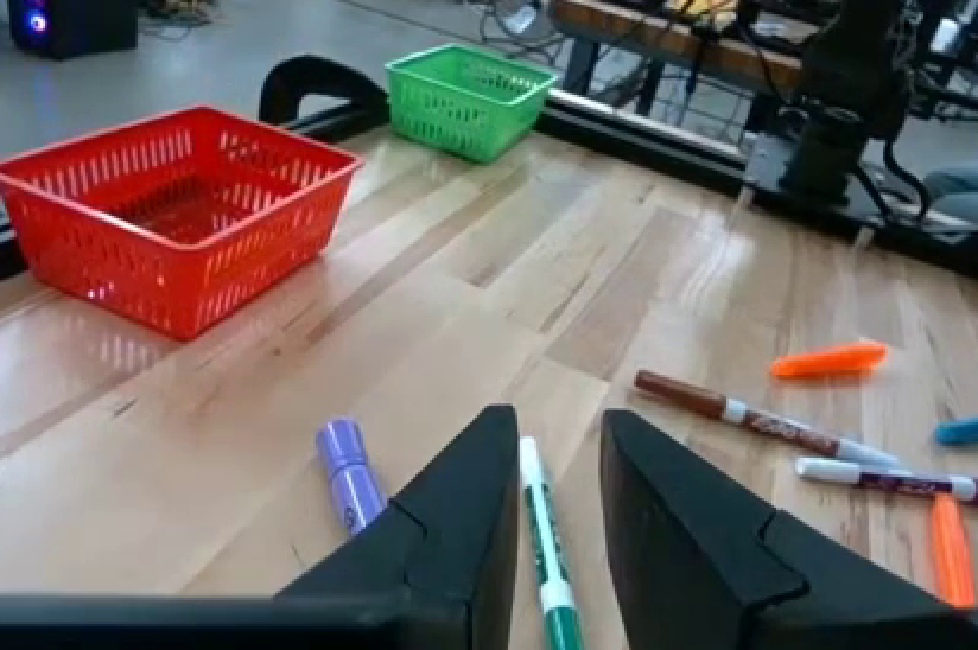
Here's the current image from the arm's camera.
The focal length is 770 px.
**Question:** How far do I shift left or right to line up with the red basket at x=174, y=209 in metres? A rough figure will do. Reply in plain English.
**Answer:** To line the gripper up with the red basket at x=174, y=209, it needs to move 0.20 metres to the left.

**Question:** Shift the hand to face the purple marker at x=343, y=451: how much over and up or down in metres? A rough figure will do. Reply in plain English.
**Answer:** For the TCP to aim directly at the purple marker at x=343, y=451, the required in-plane correction is 0.07 metres to the left and 0.09 metres down.

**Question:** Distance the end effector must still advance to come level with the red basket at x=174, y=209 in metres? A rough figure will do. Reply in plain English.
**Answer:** Counting only the direction the gripper points, the red basket at x=174, y=209 is ahead of the jaw tips by 0.34 metres.

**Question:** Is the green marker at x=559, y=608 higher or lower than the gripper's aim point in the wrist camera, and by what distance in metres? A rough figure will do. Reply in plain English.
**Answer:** To line the gripper up with the green marker at x=559, y=608 in its own frame, it must move 0.12 metres down.

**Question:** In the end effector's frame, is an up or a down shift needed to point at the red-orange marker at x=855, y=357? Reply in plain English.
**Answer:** For pointing at the red-orange marker at x=855, y=357, the required vertical shift in the gripper's frame is down.

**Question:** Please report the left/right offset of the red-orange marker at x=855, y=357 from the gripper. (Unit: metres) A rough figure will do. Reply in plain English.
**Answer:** The TCP must translate sideways to align with the red-orange marker at x=855, y=357, by 0.20 metres to the right.

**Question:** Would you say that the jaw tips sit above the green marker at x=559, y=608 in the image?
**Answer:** Yes.

